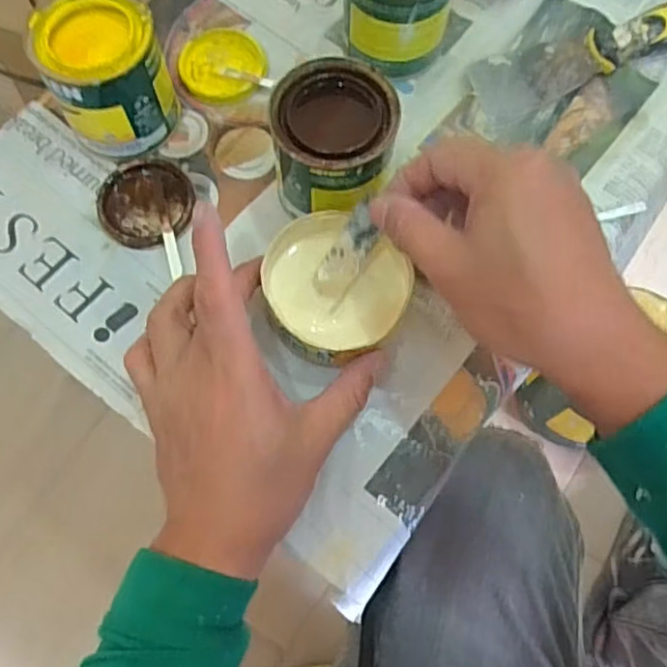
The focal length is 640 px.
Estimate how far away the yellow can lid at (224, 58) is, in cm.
45.1
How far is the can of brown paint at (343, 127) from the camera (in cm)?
37.8
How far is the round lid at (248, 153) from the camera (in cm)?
42.8
